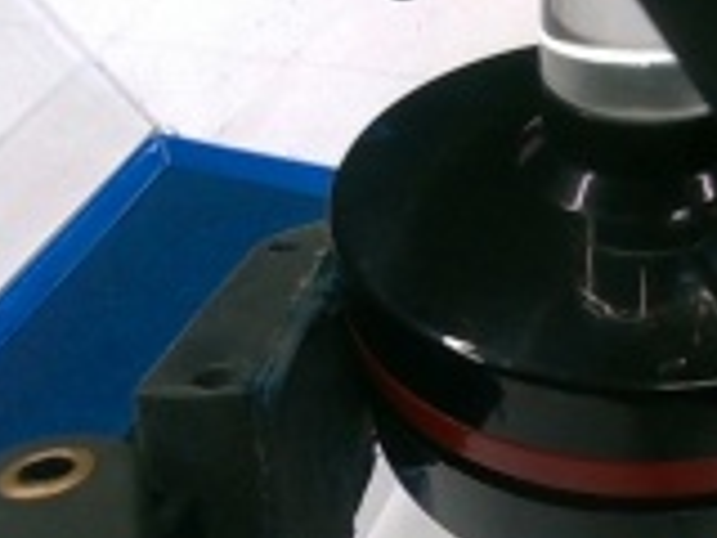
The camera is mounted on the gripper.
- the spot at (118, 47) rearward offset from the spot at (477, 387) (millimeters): 276
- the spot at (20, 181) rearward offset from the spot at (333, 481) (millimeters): 226
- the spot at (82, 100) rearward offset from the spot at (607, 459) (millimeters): 262
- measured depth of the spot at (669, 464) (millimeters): 65
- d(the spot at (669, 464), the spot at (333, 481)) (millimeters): 29
